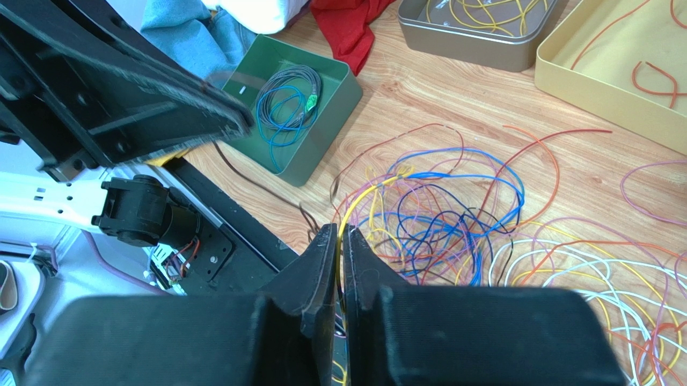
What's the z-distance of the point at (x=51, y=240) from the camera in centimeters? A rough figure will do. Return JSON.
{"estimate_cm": 70}
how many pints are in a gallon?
there are 8 pints in a gallon.
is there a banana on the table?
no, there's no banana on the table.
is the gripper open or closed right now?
closed, or very nearly
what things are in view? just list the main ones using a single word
wires
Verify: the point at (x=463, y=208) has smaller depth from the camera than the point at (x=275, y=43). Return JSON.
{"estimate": true}
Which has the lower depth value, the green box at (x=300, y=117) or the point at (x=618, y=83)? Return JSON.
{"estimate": "point at (x=618, y=83)"}
